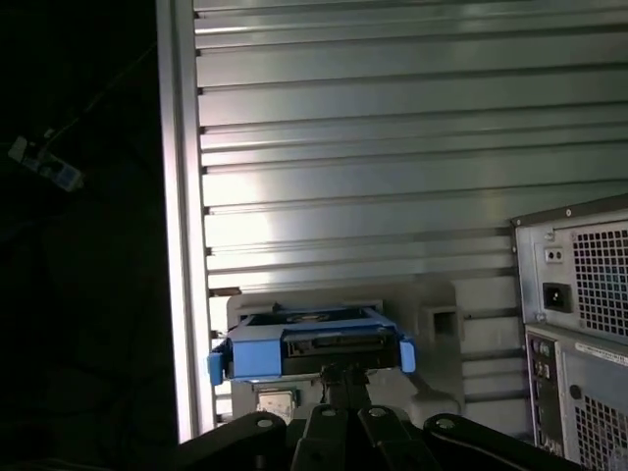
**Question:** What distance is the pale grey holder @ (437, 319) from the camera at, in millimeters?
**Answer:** Approx. 353 millimeters.

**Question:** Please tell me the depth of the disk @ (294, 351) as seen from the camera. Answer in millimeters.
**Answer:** Approx. 217 millimeters.

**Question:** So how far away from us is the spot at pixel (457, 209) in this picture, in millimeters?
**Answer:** Approx. 380 millimeters.

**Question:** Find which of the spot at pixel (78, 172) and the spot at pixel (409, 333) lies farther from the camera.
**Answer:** The spot at pixel (78, 172).

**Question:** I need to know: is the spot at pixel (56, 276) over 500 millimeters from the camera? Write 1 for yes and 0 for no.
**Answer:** 1

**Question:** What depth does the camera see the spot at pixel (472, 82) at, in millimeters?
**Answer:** Approx. 387 millimeters.

